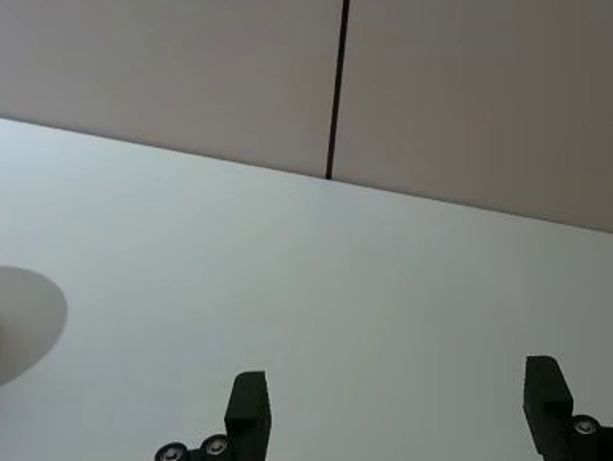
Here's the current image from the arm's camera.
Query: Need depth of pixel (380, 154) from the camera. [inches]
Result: I'd say 17.6 inches.
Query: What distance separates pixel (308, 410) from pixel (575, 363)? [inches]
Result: Close to 6.6 inches.
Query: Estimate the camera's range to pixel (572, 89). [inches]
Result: Estimated at 14.9 inches.
